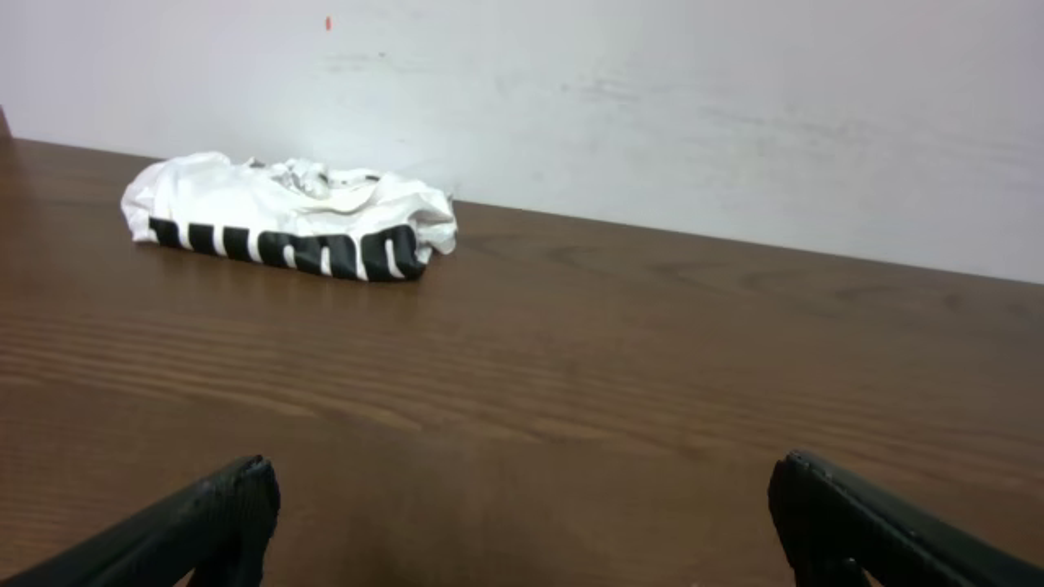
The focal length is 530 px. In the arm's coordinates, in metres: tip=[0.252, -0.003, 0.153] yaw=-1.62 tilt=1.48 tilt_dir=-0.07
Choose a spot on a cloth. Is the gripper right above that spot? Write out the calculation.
Cloth: at (353, 225)
Where the gripper would land: below the image
Offset right in the image ≈ -0.125 m
Offset up in the image ≈ 0.350 m
Image right, in the arm's axes = (cos(yaw), sin(yaw)) = (cos(-1.62), sin(-1.62)) = (-0.049, -0.999)
Image up, in the arm's axes = (-sin(yaw), cos(yaw)) = (0.999, -0.049)
Move = offset right × image right + offset up × image up = -0.125 × (-0.049, -0.999) + 0.350 × (0.999, -0.049) = (0.356, 0.108) m
New position = tip + move = (0.252, -0.003) + (0.356, 0.108) = (0.608, 0.105) m
Distance to move = √(0.356² + 0.108²) = 0.372 m
Lined up (within 0.02 m)? 0.372 ≥ 0.02, so no
